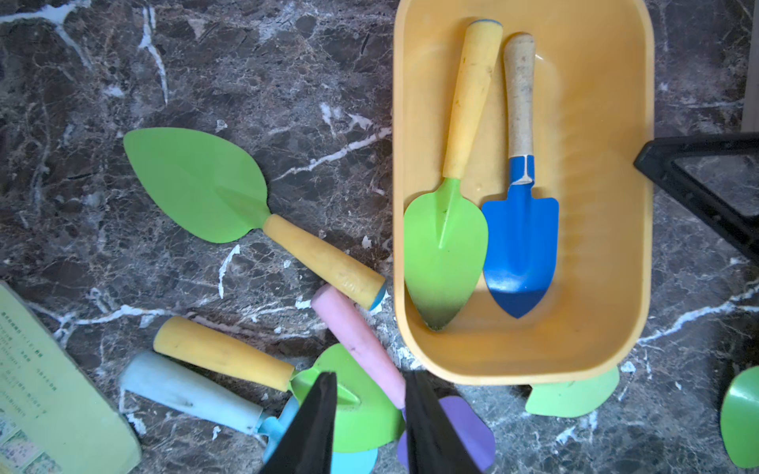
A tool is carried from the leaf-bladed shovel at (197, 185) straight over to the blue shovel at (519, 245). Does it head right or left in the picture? Right
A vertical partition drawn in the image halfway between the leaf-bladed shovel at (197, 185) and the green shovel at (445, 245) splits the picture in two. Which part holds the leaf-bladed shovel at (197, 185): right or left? Left
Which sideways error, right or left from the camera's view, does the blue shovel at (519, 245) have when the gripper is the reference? Right
